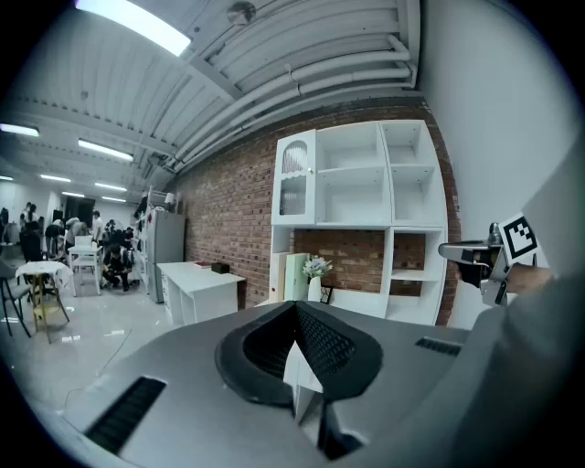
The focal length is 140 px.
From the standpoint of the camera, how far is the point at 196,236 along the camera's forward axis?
1.915 m

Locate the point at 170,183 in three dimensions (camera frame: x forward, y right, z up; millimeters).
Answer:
(2858, -3318, 1346)

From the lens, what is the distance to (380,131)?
62.3 cm

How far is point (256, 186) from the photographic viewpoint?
1.399m

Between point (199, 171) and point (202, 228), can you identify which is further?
point (199, 171)

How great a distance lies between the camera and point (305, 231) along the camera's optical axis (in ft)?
3.686

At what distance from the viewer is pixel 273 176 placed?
4.287ft

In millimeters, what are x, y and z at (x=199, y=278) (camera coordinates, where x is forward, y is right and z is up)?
(1158, -918, -439)

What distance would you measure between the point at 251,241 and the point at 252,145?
1.167 metres

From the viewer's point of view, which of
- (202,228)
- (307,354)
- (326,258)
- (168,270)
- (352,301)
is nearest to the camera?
(307,354)

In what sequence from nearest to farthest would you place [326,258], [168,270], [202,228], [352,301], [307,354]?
[307,354] < [352,301] < [326,258] < [168,270] < [202,228]

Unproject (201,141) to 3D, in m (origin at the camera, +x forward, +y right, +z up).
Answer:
(1.678, -1.441, 1.436)

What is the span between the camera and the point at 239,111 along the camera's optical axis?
1263 millimetres

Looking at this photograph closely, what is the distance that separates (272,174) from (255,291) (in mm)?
1200

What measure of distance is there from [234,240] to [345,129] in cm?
146.7

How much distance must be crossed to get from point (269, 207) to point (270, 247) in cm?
38.6

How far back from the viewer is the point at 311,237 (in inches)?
43.28

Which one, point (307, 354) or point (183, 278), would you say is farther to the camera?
point (183, 278)

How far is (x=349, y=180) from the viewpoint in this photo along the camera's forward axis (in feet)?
2.768

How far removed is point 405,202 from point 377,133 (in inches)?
18.41

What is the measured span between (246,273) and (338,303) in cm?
97.5

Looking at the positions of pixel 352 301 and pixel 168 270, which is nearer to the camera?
pixel 352 301

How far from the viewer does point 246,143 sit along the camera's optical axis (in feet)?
5.096
